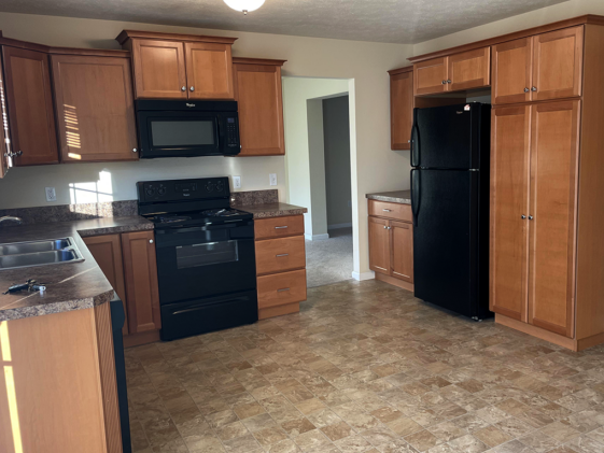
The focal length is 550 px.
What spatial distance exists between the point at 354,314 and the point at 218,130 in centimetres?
177

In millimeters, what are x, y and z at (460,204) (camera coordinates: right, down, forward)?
(1153, -157, 3929)

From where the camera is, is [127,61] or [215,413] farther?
[127,61]

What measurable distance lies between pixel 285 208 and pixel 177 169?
92 centimetres

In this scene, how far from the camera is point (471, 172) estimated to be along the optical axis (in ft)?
12.5

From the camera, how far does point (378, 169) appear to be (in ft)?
17.5

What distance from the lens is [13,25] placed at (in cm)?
387

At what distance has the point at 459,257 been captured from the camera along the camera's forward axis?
4.03m

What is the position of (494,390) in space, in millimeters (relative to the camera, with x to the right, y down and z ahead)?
(1036, 881, 2890)

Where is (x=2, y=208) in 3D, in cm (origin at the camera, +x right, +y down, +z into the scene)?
(-205, -13, 395)

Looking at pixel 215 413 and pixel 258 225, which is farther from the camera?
pixel 258 225

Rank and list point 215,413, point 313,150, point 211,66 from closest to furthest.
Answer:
point 215,413 → point 211,66 → point 313,150

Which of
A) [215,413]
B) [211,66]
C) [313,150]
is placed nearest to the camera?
[215,413]

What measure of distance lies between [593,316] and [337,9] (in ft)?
8.80

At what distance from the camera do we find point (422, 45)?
5.22m

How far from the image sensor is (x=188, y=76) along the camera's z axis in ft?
13.2

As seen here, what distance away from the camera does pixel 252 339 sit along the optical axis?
3.90m

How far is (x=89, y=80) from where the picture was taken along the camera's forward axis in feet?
12.6

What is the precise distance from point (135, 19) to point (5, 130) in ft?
4.98

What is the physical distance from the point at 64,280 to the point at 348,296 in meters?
3.01

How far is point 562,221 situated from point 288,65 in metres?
2.67

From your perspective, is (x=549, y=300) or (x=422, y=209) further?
(x=422, y=209)

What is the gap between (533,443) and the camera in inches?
92.8
